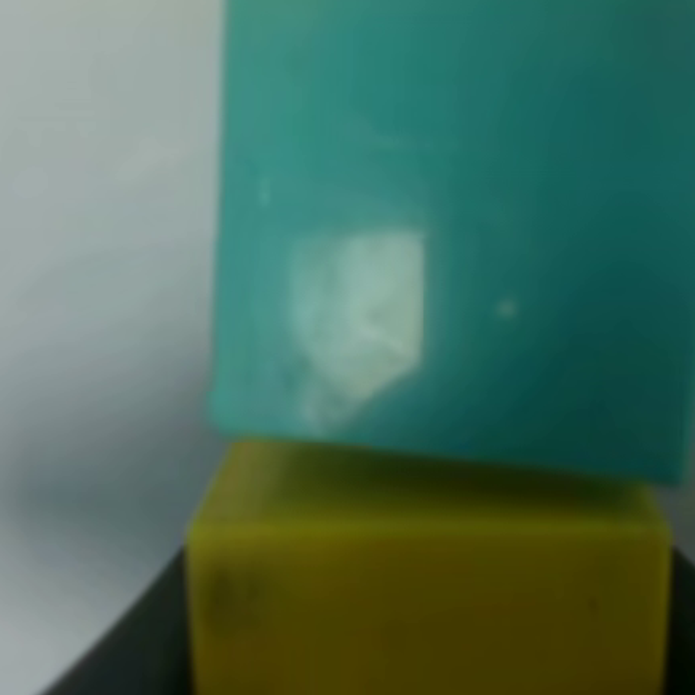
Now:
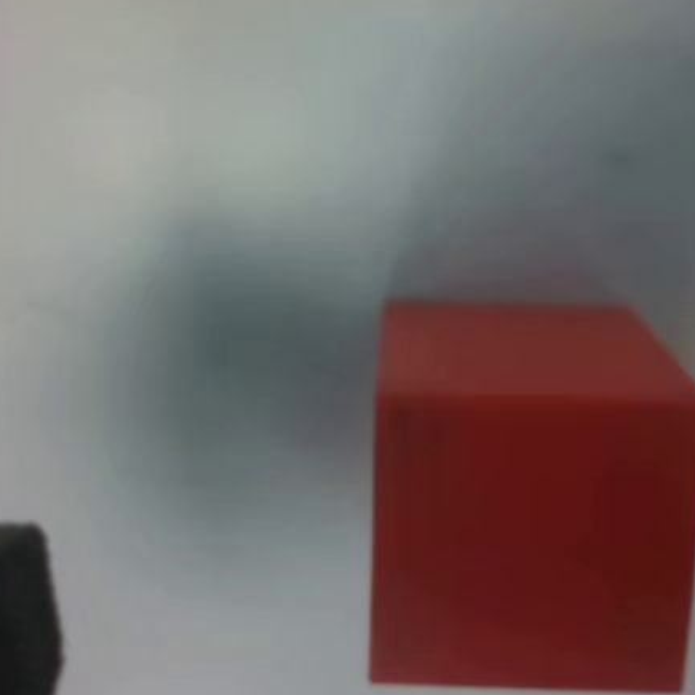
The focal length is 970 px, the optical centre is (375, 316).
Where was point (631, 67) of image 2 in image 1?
out of view
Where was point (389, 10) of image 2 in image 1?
out of view
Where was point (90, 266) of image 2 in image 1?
out of view
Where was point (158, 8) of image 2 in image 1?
out of view
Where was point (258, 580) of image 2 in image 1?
out of view
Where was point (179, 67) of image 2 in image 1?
out of view
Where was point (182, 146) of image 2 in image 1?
out of view
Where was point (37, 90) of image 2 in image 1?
out of view
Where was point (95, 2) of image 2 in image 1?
out of view
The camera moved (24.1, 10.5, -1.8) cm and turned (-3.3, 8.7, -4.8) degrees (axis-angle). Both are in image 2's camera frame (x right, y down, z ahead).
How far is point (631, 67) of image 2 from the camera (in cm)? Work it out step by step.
Same point in image 1: out of view, so can't triangulate
Depth by eye: about 14.3 cm
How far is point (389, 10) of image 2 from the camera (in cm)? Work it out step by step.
Same point in image 1: out of view, so can't triangulate
Depth by eye: about 14.1 cm
